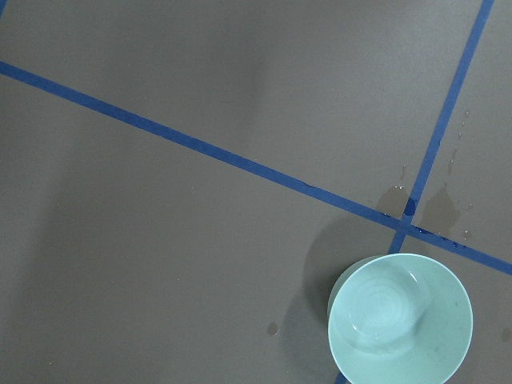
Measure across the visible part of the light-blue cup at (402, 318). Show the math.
Physical span ≈ 11.5 cm
Opposite edges: (329, 318), (472, 318)
Span in pixels = 472 - 329 = 143 px
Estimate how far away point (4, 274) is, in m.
0.323
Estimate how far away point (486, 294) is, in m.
0.346
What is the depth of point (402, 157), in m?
0.336
